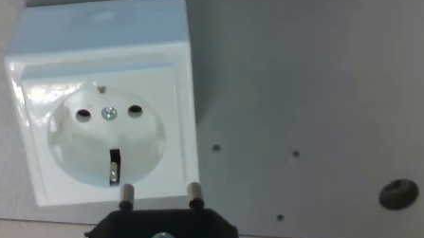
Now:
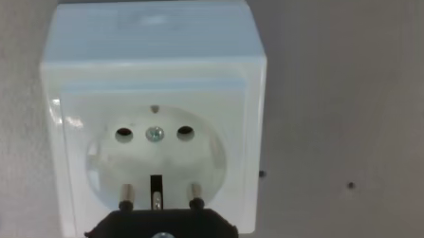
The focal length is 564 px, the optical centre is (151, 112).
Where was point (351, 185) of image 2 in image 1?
[295, 153]
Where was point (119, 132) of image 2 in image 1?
[79, 113]
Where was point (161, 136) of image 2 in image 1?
[115, 114]
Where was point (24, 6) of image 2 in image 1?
out of view
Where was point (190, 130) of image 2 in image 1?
[139, 108]
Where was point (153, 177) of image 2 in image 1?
[112, 151]
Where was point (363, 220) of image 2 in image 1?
[312, 185]
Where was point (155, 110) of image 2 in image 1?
[102, 91]
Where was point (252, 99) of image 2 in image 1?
[181, 78]
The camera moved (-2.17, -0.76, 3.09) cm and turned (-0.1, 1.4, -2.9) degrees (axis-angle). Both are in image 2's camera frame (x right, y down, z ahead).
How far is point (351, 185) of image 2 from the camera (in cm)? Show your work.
Same point in image 1: (295, 153)
Lens distortion: small
Corrected for the turn = (295, 153) rotated by (0.1, -1.4, 2.9) degrees = (278, 159)
Disparity in x = 278 - 351 = -73 px
Pixels from centre = 278 - 151 = 127 px
Depth = (focal length * move right - pixels from centre * move ahead) / disparity = (564 * (-2.17) - 127 * 3.09) / (-73) = (-1223.88 - 392.43) / (-73) = -1616.31 / (-73) = 22.1 cm
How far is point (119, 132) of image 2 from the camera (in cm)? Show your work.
Same point in image 1: (79, 113)
Lens distortion: small
Corrected for the turn = (79, 113) rotated by (0.1, -1.4, 2.9) degrees = (65, 108)
Disparity in x = 65 - 119 = -54 px
Pixels from centre = 65 - 151 = -86 px
Depth = (focal length * move right - pixels from centre * move ahead) / disparity = (564 * (-2.17) - (-86) * 3.09) / (-54) = (-1223.88 - (-265.74)) / (-54) = -958.14 / (-54) = 17.7 cm
